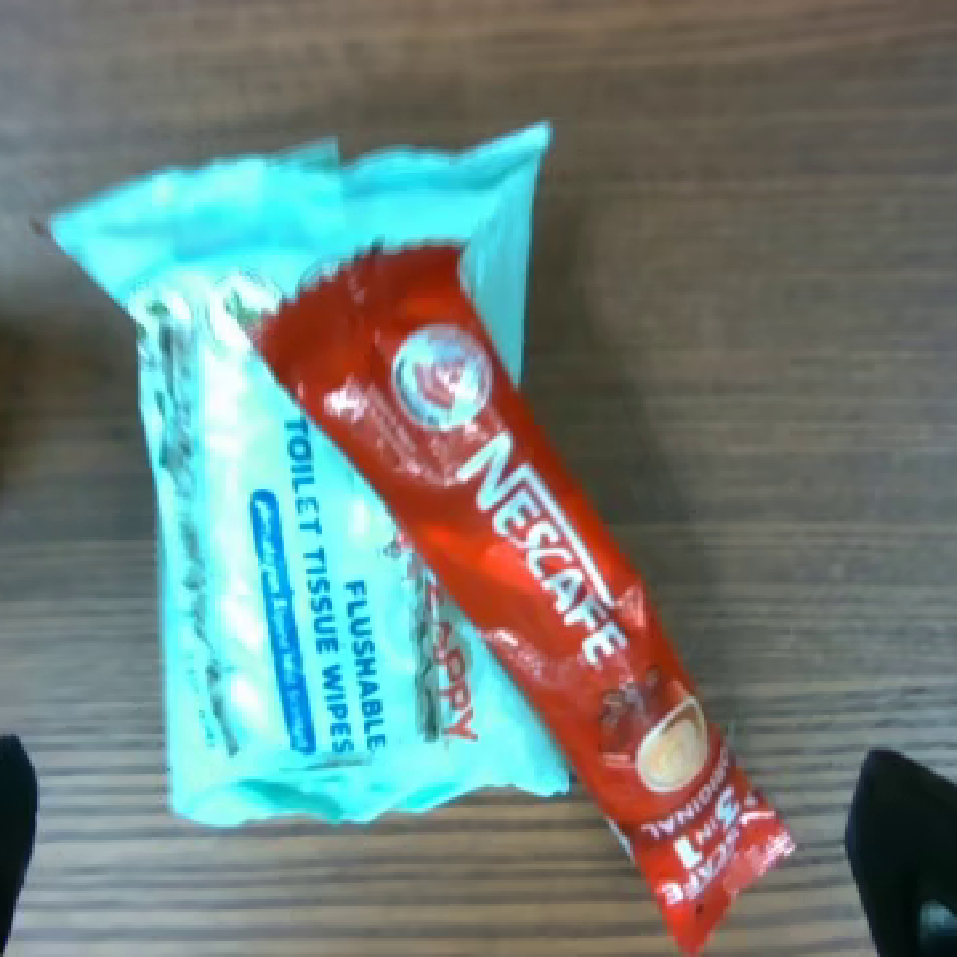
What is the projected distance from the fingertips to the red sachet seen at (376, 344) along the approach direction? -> 50 mm
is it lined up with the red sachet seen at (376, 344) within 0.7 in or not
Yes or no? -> no
